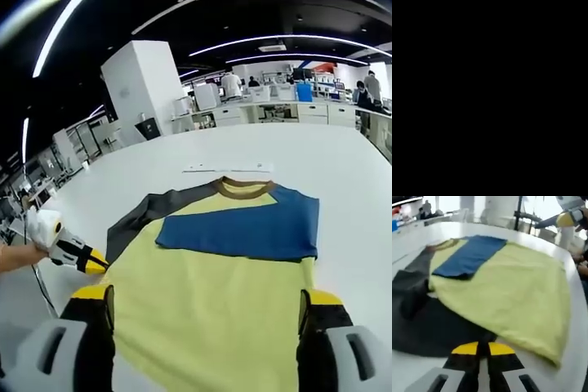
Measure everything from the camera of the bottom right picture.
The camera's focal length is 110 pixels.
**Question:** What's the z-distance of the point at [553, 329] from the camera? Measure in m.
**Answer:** The z-distance from the camera to the point at [553, 329] is 0.133 m.

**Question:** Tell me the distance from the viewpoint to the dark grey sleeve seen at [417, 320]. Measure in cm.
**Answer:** From where the picture was taken, the dark grey sleeve seen at [417, 320] is about 12.4 cm away.

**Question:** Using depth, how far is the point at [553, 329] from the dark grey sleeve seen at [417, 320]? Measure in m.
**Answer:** Going straight from the point at [553, 329] to the dark grey sleeve seen at [417, 320] covers 0.198 m.

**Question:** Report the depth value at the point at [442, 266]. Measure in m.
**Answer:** The point at [442, 266] lies at roughly 0.221 m from the camera.

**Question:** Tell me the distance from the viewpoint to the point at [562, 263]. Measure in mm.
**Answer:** From the viewpoint of this photo, the point at [562, 263] is 330 mm away.

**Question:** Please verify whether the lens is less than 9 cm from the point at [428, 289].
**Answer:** No.

